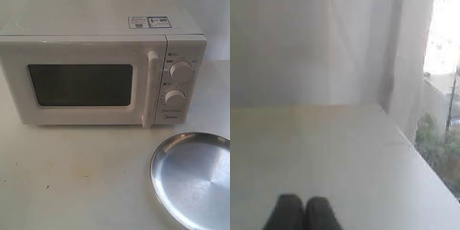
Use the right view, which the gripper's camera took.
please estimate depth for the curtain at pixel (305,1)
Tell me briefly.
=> That's 78.2 cm.
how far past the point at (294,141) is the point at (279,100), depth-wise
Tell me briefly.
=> It's 18.0 cm deeper.
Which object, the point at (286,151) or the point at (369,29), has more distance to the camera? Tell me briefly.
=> That's the point at (369,29).
